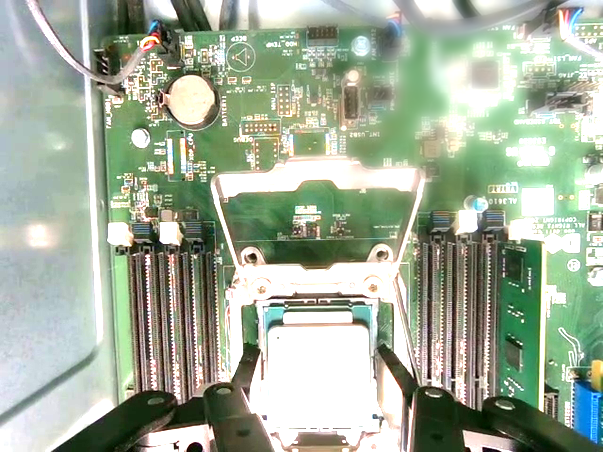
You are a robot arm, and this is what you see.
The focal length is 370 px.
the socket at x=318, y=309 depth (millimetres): 158
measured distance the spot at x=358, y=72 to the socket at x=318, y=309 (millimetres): 102
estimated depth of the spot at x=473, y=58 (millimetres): 157
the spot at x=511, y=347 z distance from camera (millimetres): 148
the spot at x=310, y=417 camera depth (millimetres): 160
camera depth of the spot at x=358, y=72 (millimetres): 157
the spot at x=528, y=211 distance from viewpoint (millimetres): 160
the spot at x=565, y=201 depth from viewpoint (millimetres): 159
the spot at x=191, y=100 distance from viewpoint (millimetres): 155
